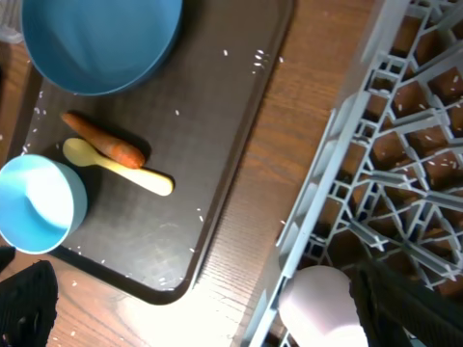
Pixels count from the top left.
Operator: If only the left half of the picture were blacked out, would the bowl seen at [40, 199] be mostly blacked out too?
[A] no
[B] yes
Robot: B
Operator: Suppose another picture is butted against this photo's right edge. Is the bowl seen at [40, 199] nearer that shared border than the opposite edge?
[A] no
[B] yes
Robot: A
